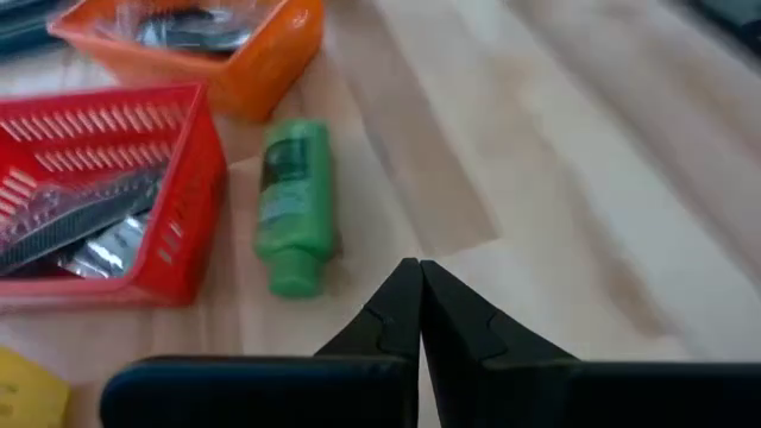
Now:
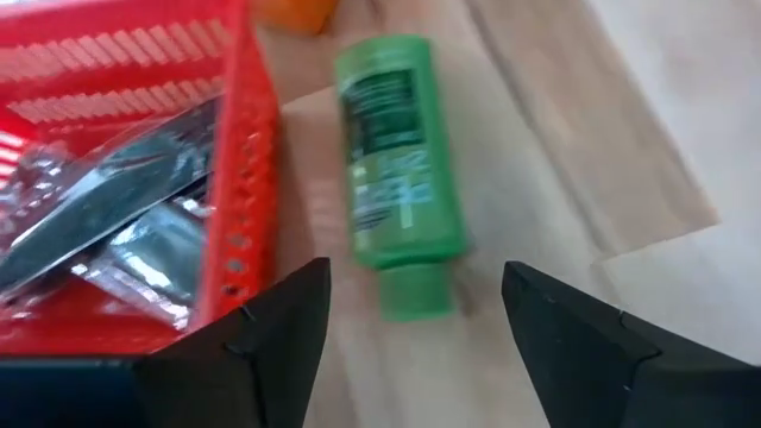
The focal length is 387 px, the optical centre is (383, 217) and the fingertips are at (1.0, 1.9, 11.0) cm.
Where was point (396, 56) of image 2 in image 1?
[303, 130]
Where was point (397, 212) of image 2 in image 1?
[284, 216]
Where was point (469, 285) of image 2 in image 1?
[338, 278]
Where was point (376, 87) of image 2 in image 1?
[283, 146]
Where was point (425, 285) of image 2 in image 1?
[299, 265]
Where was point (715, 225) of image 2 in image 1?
[500, 238]
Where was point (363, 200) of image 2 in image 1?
[265, 212]
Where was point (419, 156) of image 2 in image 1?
[304, 186]
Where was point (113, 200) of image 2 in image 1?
[92, 215]
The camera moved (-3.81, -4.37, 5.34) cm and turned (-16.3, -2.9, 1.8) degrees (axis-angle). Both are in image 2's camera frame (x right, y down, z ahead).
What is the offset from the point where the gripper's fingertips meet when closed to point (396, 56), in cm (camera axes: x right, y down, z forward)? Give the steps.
In image 1: (303, 130)
Lens distortion: small
Without the rotation = (303, 130) rotated by (16.3, 2.9, -1.8) degrees = (311, 7)
Disparity in x = 311 - 396 = -85 px
Pixels from centre = 311 - 383 = -72 px
Depth = (focal length * move right - pixels from centre * move ahead) / disparity = (387 * (-3.81) - (-72) * 5.34) / (-85) = (-1474.47 - (-384.48)) / (-85) = -1089.99 / (-85) = 12.8 cm
Right of the camera = (x - centre x) * depth / focal length = (396 - 383) * 12.8 / 387 = 0.4 cm
Down from the camera = (y - centre y) * depth / focal length = (56 - 217) * 12.8 / 387 = -5.3 cm
From the fingertips = (right, down, depth) - fingertips = (0.4, -5.3, 12.8) - (1.0, 1.9, 11.0) = (-0.6, -7.2, 1.8) cm
Is that point where the fingertips would close? no
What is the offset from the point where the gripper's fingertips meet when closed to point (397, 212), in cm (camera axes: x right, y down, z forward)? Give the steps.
In image 1: (284, 216)
Lens distortion: small
Without the rotation = (284, 216) rotated by (16.3, 2.9, -1.8) degrees = (299, 106)
Disparity in y = 106 - 212 = -106 px
Pixels from centre = 106 - 217 = -111 px
Depth = (focal length * move down - pixels from centre * move ahead) / disparity = (387 * (-4.37) - (-111) * 5.34) / (-106) = (-1691.19 - (-592.74)) / (-106) = -1098.45 / (-106) = 10.4 cm
Right of the camera = (x - centre x) * depth / focal length = (397 - 383) * 10.4 / 387 = 0.4 cm
Down from the camera = (y - centre y) * depth / focal length = (212 - 217) * 10.4 / 387 = -0.1 cm
From the fingertips = (right, down, depth) - fingertips = (0.4, -0.1, 10.4) - (1.0, 1.9, 11.0) = (-0.6, -2.0, -0.6) cm
Is that point where the fingertips would close? no
